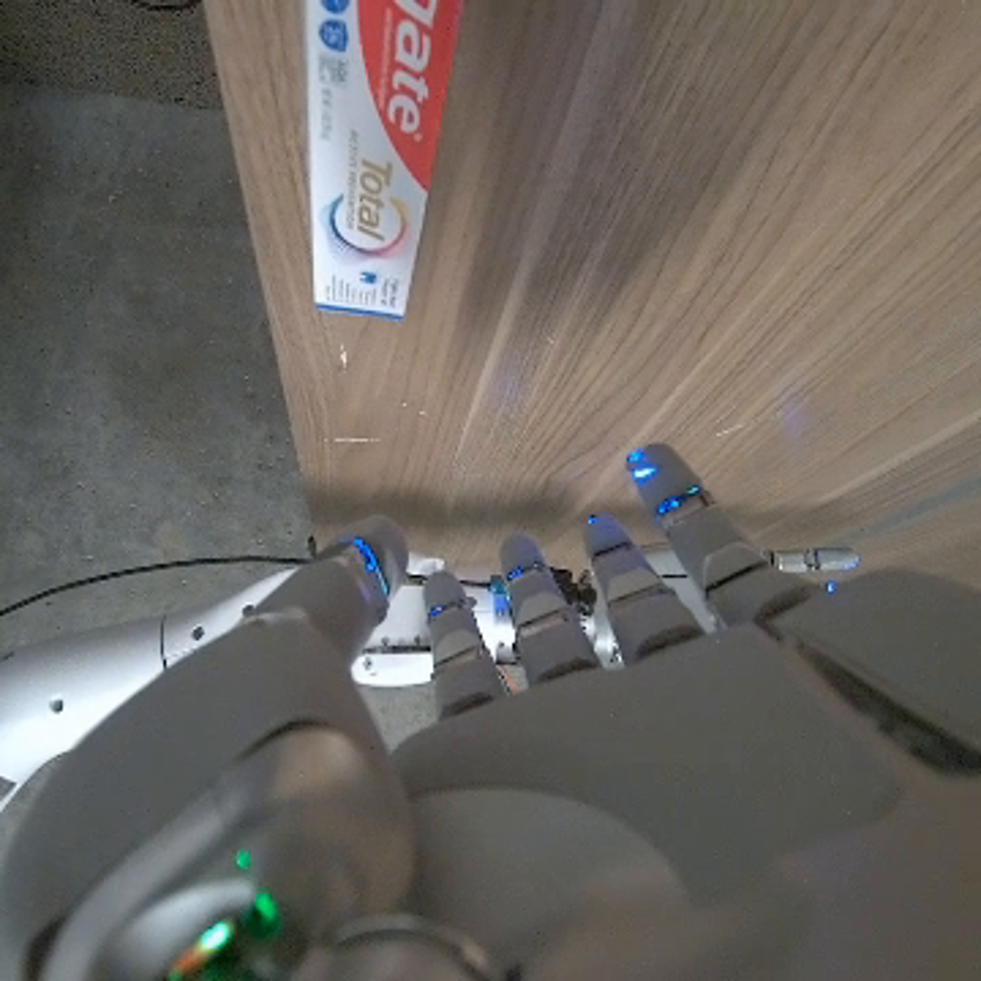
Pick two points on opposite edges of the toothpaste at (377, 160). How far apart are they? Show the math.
True size ≈ 3.5 cm
Opposite edges: (309, 160), (431, 160)
Size in pixels = 431 − 309 = 122 px
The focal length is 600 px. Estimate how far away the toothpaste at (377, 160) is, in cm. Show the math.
Distance from the camera = focal length × true size / size in pixels = 600 × 3.5 / 122 = 17.2 cm
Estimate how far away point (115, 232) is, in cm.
100.4
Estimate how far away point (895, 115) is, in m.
0.185
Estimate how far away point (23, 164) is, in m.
1.012
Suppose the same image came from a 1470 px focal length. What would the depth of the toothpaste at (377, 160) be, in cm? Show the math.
Distance from the camera = focal length × true size / size in pixels = 1470 × 3.5 / 122 = 42.2 cm
